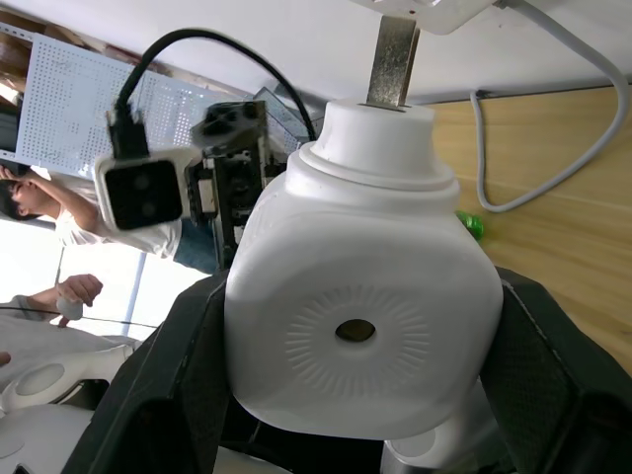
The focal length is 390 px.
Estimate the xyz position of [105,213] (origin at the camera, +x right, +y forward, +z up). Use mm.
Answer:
(-122, 221, 14)

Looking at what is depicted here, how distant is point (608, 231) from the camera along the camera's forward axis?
31.6 centimetres

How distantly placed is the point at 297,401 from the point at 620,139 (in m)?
0.373

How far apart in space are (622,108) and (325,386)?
1.172 ft

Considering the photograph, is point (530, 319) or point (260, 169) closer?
point (530, 319)

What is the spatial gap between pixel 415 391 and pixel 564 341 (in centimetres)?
3.4

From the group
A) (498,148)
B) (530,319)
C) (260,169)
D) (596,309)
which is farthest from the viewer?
(498,148)

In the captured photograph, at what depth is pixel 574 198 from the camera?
35.1cm

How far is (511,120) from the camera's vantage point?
44.4 centimetres

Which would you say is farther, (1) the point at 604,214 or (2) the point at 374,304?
(1) the point at 604,214

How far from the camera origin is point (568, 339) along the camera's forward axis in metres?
0.065

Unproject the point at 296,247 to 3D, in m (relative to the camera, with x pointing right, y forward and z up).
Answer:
(-0.003, 0.070, -0.002)

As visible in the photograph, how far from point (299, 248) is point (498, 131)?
468 mm

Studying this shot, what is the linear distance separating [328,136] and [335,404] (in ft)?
0.193

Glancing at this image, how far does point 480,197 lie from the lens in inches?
17.68

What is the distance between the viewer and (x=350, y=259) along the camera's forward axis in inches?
2.77

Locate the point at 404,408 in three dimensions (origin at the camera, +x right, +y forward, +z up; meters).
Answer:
(0.020, 0.088, -0.039)

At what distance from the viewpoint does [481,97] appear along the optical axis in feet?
1.700

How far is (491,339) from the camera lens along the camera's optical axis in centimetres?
8.1

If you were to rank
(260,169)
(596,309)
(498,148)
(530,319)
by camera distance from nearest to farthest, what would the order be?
(530,319), (260,169), (596,309), (498,148)

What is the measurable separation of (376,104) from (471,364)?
0.058 meters

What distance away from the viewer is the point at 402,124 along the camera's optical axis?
70mm

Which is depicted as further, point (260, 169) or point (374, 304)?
point (260, 169)
